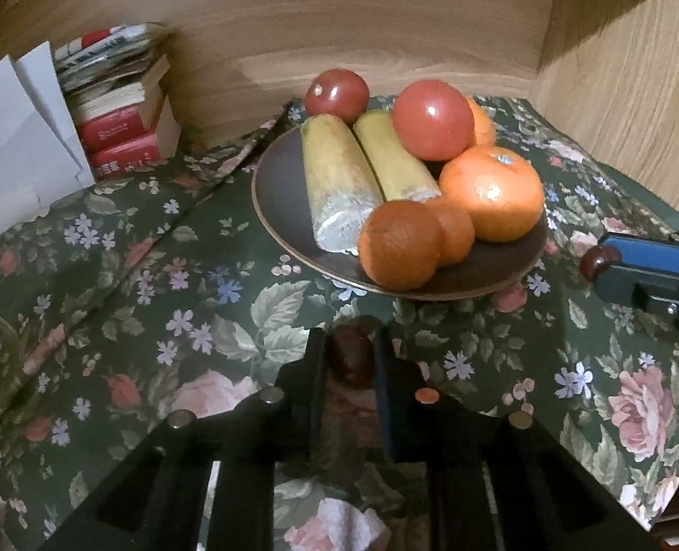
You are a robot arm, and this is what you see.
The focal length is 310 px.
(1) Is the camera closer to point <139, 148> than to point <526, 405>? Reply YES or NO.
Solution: NO
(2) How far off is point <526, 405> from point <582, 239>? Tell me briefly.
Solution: Looks like 15.2 cm.
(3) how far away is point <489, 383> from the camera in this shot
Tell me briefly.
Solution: I'd estimate 12.1 cm.
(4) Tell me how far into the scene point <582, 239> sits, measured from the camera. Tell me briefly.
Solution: The camera is 18.2 cm from point <582, 239>.
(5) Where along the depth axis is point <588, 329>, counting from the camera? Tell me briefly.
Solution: Maybe 13.1 cm.
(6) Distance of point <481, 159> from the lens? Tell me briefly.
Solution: About 14.2 cm.
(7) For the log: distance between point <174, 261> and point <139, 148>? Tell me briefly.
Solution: It comes to 11.3 cm.
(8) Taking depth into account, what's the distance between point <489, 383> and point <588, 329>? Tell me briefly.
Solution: 7.7 cm
